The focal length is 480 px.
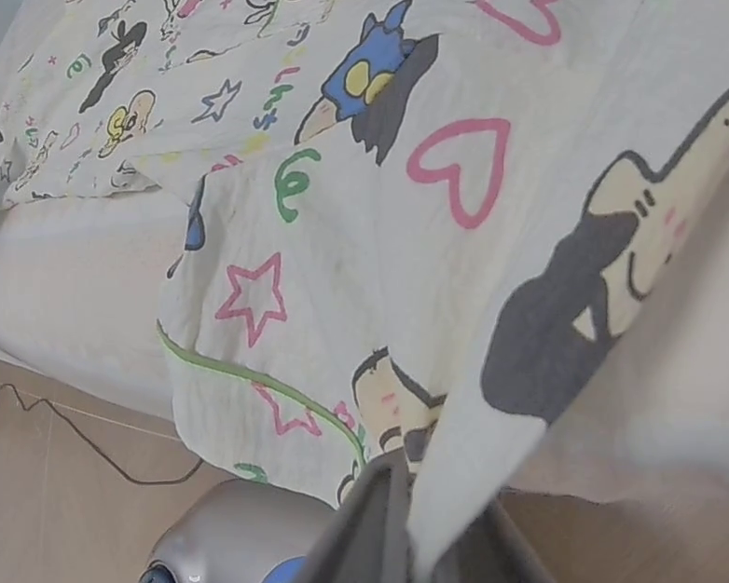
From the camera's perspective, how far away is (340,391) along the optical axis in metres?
0.119

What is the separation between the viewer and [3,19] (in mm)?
1829

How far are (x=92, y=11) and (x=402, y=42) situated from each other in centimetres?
34.5

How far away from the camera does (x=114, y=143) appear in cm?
23.0

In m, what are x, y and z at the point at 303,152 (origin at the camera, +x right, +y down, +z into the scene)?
(-0.018, -0.039, 0.134)

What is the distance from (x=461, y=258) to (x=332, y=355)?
0.143 feet

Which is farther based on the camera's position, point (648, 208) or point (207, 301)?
point (207, 301)

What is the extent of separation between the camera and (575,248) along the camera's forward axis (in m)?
0.072

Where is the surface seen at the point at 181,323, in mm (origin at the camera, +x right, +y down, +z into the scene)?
(-58, 11, 150)

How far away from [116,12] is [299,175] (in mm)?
282

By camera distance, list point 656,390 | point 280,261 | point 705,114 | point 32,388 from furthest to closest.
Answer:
1. point 32,388
2. point 280,261
3. point 656,390
4. point 705,114

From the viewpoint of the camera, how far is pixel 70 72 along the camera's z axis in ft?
1.023

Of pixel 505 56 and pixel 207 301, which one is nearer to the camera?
pixel 505 56

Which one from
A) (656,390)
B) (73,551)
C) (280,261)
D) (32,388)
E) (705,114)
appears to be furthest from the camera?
(32,388)

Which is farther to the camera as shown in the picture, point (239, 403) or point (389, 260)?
point (239, 403)

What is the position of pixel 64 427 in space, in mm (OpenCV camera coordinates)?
(-704, 337, 1048)

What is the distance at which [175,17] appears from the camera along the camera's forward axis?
231mm

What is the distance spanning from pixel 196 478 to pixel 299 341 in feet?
2.445

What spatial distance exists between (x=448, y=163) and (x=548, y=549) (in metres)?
0.502

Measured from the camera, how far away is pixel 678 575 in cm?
38.2

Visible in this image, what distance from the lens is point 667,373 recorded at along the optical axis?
0.083 m

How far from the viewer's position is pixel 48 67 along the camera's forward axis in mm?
336
